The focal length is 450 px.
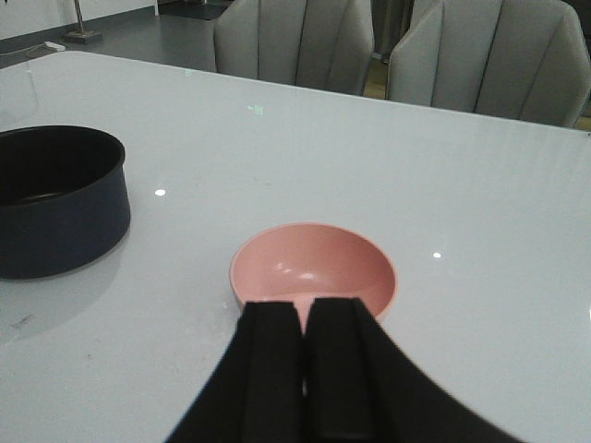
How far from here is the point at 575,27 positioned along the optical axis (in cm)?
108.0

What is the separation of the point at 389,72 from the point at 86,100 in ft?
2.44

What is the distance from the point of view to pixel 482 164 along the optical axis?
26.31 inches

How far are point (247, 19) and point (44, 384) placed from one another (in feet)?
3.97

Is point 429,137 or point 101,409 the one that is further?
point 429,137

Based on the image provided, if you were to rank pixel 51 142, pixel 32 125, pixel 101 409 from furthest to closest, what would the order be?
pixel 32 125
pixel 51 142
pixel 101 409

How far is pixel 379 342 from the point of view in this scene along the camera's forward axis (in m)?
0.09

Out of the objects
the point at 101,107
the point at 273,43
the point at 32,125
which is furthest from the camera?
the point at 273,43

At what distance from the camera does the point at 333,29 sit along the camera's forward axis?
1.30m

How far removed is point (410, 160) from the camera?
2.202 ft

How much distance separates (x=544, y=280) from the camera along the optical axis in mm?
459

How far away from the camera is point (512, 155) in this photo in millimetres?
696

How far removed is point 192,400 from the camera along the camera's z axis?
33.2 centimetres

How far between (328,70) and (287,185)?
83.6cm

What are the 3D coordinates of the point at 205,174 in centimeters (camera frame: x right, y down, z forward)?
(-11.8, -4.8, 61.0)

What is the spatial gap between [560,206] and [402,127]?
282 millimetres

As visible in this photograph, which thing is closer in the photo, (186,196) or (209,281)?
(209,281)

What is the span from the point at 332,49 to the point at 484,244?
0.95 m

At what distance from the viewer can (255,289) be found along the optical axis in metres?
0.38

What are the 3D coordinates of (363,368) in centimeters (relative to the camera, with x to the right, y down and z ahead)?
(1.4, 3.1, 8.8)

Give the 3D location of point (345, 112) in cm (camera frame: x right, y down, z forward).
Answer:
(9.5, -17.8, 82.4)

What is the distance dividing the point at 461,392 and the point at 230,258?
0.24 m

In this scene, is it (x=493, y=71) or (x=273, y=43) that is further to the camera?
(x=273, y=43)
